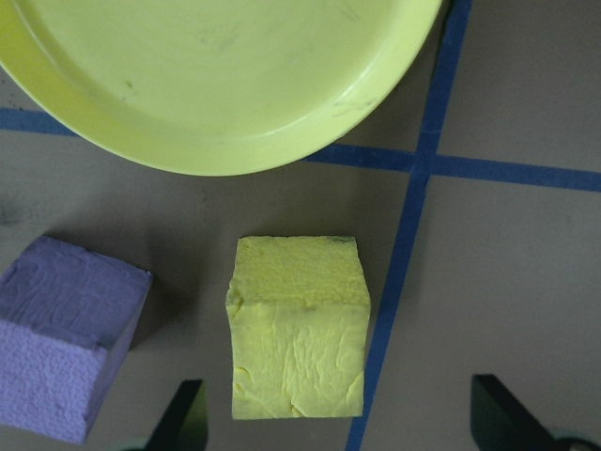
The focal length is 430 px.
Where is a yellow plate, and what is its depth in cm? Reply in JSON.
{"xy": [189, 86], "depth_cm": 18.7}
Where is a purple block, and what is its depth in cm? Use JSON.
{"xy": [71, 301], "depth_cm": 18.7}
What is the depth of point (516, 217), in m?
0.22
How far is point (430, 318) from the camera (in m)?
0.24
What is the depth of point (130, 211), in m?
0.21
